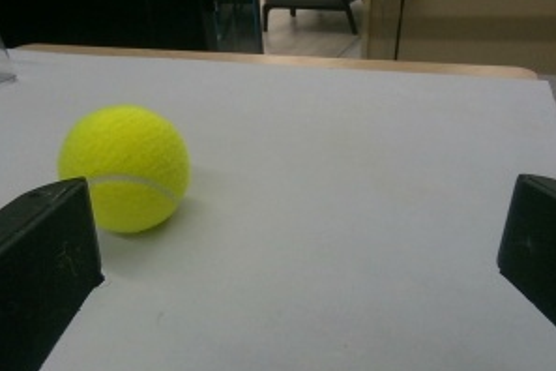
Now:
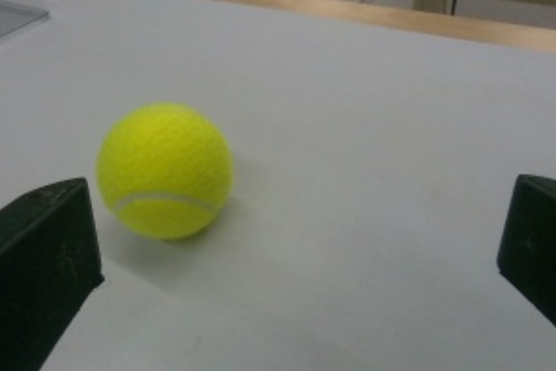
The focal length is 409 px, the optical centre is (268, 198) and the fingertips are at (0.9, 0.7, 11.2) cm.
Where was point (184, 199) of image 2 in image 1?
[143, 180]
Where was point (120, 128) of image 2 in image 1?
[80, 123]
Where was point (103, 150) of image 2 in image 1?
[64, 144]
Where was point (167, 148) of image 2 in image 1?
[125, 134]
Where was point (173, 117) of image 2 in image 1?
[131, 110]
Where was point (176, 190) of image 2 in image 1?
[135, 172]
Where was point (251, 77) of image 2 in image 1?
[209, 110]
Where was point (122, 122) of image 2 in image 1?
[82, 118]
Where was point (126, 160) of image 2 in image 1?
[86, 146]
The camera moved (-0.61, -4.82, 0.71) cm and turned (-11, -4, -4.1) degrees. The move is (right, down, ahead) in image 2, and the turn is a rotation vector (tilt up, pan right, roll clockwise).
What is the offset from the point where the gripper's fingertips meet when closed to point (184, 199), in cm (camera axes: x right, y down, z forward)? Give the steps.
In image 1: (143, 180)
Lens distortion: small
Corrected for the turn = (143, 180) rotated by (11, 4, 4.1) degrees = (175, 93)
Disparity in y = 93 - 199 = -106 px
Pixels from centre = 93 - 198 = -105 px
Depth = (focal length * move down - pixels from centre * move ahead) / disparity = (409 * (-4.82) - (-105) * 0.71) / (-106) = (-1971.38 - (-74.55)) / (-106) = -1896.83 / (-106) = 17.9 cm
Right of the camera = (x - centre x) * depth / focal length = (184 - 268) * 17.9 / 409 = -3.7 cm
Down from the camera = (y - centre y) * depth / focal length = (199 - 198) * 17.9 / 409 = 0.0 cm
From the fingertips = (right, down, depth) - fingertips = (-3.7, 0.0, 17.9) - (0.9, 0.7, 11.2) = (-4.6, -0.7, 6.7) cm
Would closing now pinch that exact spot? no
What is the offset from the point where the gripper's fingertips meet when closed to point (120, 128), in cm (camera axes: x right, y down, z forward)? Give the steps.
In image 1: (80, 123)
Lens distortion: small
Corrected for the turn = (80, 123) rotated by (11, 4, 4.1) degrees = (113, 28)
Disparity in y = 28 - 128 = -100 px
Pixels from centre = 28 - 198 = -170 px
Depth = (focal length * move down - pixels from centre * move ahead) / disparity = (409 * (-4.82) - (-170) * 0.71) / (-100) = (-1971.38 - (-120.7)) / (-100) = -1850.68 / (-100) = 18.5 cm
Right of the camera = (x - centre x) * depth / focal length = (120 - 268) * 18.5 / 409 = -6.7 cm
Down from the camera = (y - centre y) * depth / focal length = (128 - 198) * 18.5 / 409 = -3.2 cm
From the fingertips = (right, down, depth) - fingertips = (-6.7, -3.2, 18.5) - (0.9, 0.7, 11.2) = (-7.6, -3.9, 7.3) cm
Would closing now pinch that exact spot? no
